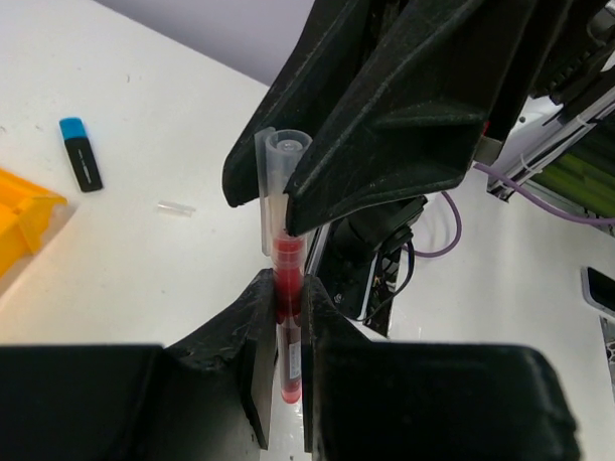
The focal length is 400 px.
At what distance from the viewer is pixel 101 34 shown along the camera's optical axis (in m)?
0.603

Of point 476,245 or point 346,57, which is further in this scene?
point 476,245

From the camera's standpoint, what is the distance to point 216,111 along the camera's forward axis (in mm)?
604

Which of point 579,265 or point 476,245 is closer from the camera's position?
point 476,245

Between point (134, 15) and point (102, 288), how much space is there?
50.9 cm

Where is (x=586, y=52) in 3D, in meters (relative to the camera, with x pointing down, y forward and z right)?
(-0.097, 0.217, 0.153)

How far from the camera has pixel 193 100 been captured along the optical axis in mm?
599

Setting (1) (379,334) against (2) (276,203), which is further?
(1) (379,334)

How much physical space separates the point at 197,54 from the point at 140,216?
32.6 cm

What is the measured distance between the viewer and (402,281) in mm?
561

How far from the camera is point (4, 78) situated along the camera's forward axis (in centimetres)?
50.9

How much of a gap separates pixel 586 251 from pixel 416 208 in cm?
51.6

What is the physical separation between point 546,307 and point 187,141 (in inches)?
23.99

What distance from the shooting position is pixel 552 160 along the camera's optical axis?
65.2cm

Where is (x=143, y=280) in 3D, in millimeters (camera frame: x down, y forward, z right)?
(56, 439, -184)

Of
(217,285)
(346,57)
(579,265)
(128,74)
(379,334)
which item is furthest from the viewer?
(579,265)

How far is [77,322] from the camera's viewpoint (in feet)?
1.296

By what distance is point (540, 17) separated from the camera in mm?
123

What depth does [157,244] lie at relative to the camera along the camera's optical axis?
46.6 cm

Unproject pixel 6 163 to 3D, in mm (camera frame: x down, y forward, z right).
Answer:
(-78, 453, -349)

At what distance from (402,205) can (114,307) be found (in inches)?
12.82

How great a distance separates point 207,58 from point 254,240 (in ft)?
1.126

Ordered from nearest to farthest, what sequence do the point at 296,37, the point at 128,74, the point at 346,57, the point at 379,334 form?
the point at 346,57 < the point at 379,334 < the point at 128,74 < the point at 296,37
